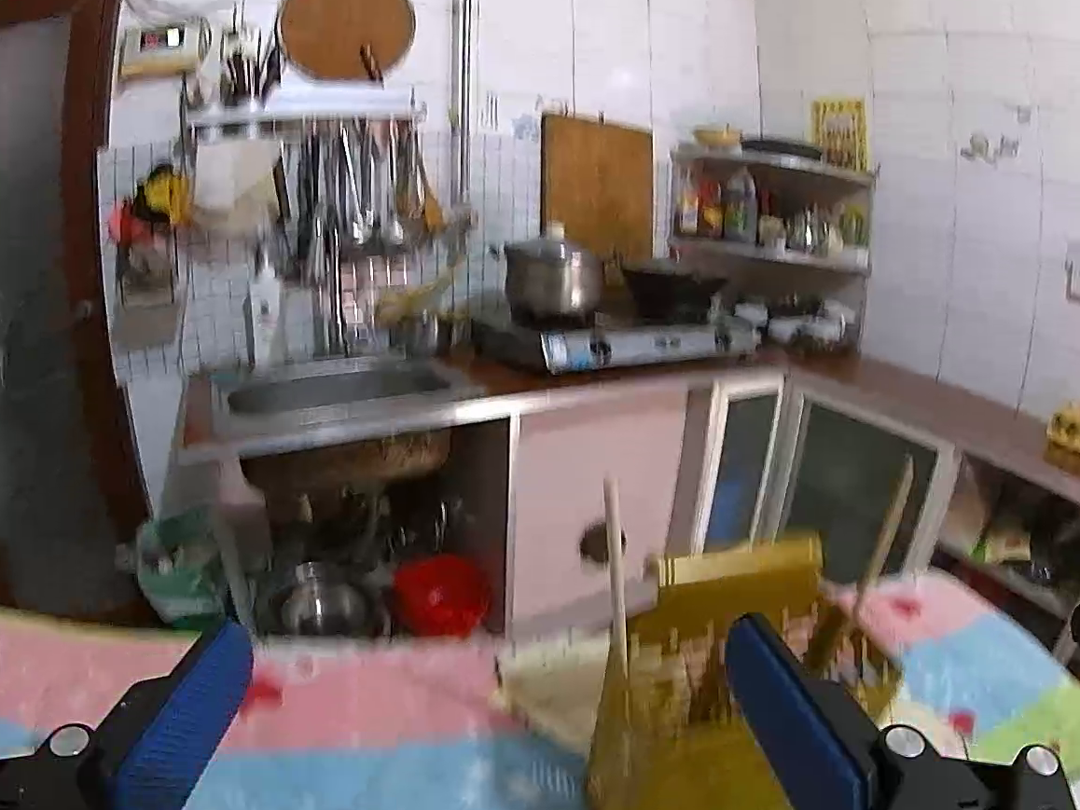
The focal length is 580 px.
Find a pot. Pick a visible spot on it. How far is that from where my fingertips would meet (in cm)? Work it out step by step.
Where the fingertips would meet: at (485, 610), depth ≈ 13.1 cm
Pot: at (556, 281), depth ≈ 125.4 cm
Forward = object depth − fingertip depth = 125.4 − 13.1 = 112.3 cm
Right of the fingertips ≈ 15.9 cm
Down from the fingertips ≈ -44.0 cm
Straight-line distance = √(forward² + right² + down²) = √(112.3² + 15.9² + (-44.0)²) = 121.7 cm
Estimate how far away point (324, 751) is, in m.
0.33
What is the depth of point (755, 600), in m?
0.28
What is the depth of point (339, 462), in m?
1.05
